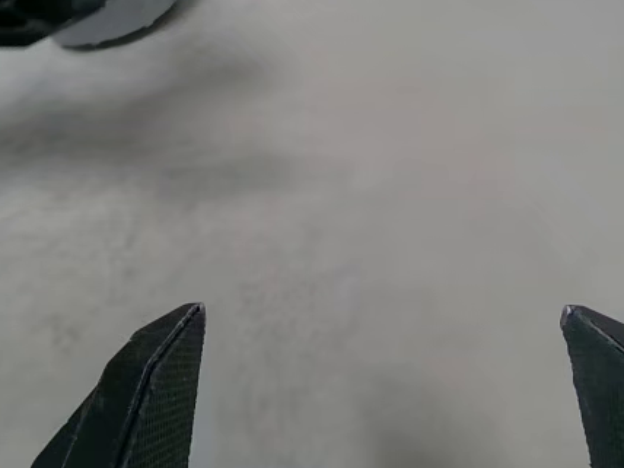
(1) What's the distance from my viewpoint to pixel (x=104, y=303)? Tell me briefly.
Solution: 22.0cm or so.
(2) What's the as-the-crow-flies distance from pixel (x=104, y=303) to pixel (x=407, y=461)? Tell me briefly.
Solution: That's roughly 12.8cm.
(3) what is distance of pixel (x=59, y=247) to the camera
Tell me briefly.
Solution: About 24.3cm from the camera.
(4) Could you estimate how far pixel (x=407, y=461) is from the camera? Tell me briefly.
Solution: The camera is 15.8cm from pixel (x=407, y=461).
